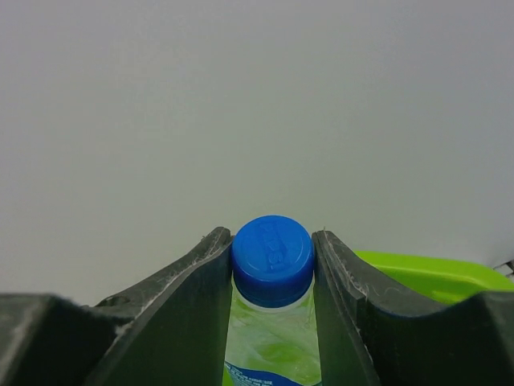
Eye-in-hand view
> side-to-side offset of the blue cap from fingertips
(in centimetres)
0.1 centimeters right.
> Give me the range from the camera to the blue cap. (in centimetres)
12.0 centimeters.
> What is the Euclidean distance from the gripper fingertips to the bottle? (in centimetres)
5.5 centimeters.
